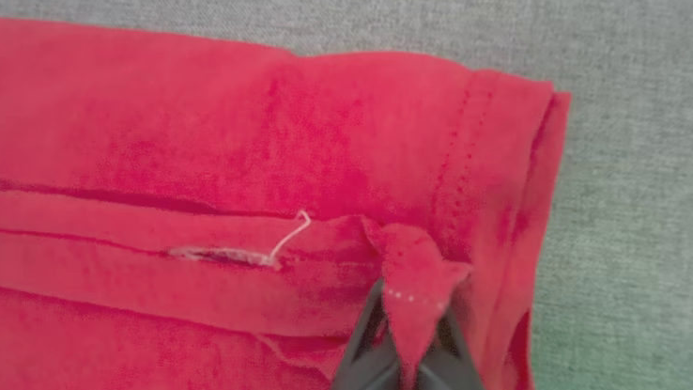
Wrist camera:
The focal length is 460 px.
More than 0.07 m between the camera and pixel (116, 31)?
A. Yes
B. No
A
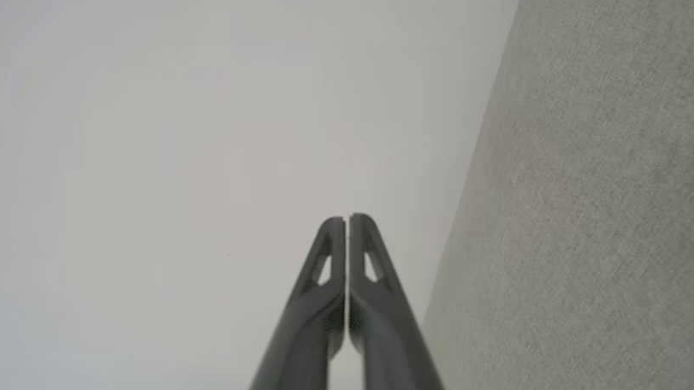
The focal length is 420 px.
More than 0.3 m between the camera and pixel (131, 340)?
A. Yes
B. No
A
